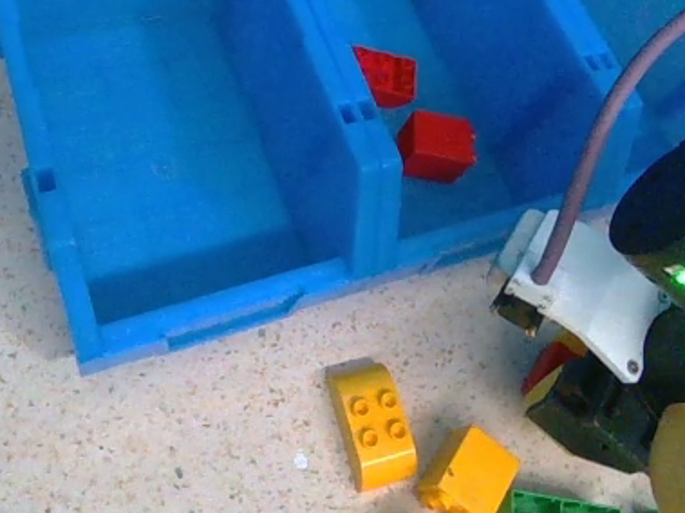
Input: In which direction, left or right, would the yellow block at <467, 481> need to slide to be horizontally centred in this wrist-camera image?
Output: left
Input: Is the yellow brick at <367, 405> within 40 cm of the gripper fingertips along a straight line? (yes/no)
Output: yes
